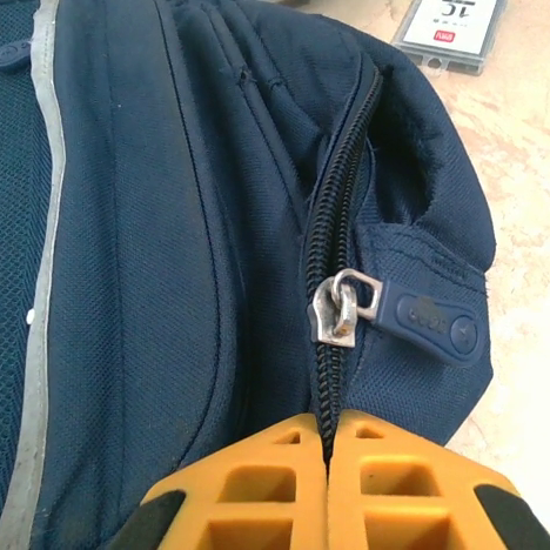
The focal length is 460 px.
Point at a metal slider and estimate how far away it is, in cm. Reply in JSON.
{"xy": [339, 309], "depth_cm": 8.8}
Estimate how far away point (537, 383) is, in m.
0.172
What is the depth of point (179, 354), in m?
0.103
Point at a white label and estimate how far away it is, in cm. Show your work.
Location: (454, 21)
Opposite edges: (415, 13), (489, 26)
Apparent size = √((489 - 415)² + (26 - 13)²) = 75 px
Actual size ≈ 4.8 cm
Distance = focal length · actual size / apparent size = 460 · 4.8 / 75 = 29.4 cm
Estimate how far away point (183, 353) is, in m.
0.103
